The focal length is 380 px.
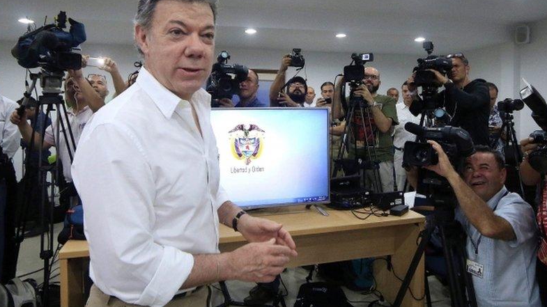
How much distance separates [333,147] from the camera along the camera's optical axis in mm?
3464

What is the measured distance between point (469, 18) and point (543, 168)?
5443 millimetres

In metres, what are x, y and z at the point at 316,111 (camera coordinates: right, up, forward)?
(0.24, 0.23, 2.12)

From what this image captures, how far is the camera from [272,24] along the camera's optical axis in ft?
17.6

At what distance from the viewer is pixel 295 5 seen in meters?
5.10

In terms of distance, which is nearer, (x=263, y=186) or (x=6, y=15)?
(x=263, y=186)

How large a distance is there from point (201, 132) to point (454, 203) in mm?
1119

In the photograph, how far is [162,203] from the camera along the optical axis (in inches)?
31.5

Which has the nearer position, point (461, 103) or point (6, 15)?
point (461, 103)

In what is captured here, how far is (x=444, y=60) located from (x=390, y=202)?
94cm

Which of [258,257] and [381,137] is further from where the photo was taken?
[381,137]

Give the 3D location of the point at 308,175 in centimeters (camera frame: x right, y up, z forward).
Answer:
(19, -12, 210)

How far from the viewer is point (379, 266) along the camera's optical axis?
2.66 metres

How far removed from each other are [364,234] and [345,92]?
1127mm

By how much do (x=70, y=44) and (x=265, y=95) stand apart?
593cm

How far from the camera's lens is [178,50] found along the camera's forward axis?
33.7 inches

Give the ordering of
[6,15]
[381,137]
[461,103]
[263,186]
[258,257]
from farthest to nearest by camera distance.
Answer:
1. [6,15]
2. [381,137]
3. [461,103]
4. [263,186]
5. [258,257]

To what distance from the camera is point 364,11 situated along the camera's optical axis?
546 cm

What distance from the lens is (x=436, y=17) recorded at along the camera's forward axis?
19.0ft

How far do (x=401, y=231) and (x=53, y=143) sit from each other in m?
2.35

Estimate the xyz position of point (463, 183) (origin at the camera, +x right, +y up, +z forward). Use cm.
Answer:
(75, -12, 151)

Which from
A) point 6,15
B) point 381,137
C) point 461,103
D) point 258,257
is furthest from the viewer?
point 6,15

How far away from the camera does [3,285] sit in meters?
1.93
